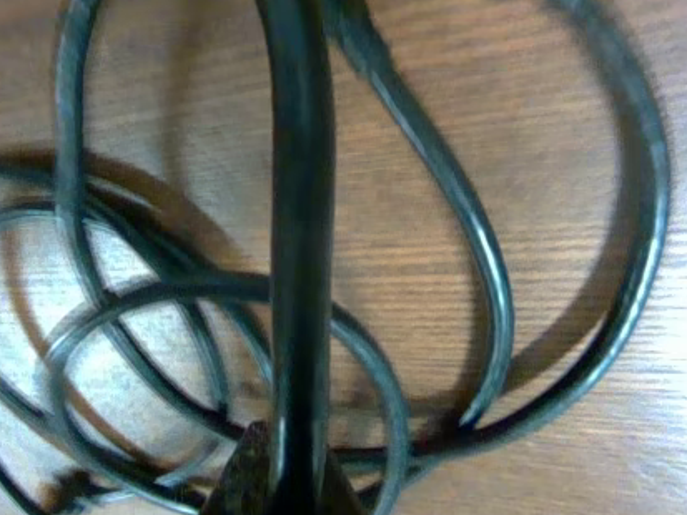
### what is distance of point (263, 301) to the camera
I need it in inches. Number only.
5.4

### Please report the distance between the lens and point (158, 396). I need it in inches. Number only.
6.8

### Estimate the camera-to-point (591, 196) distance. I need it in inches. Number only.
4.4

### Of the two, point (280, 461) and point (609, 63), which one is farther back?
point (609, 63)

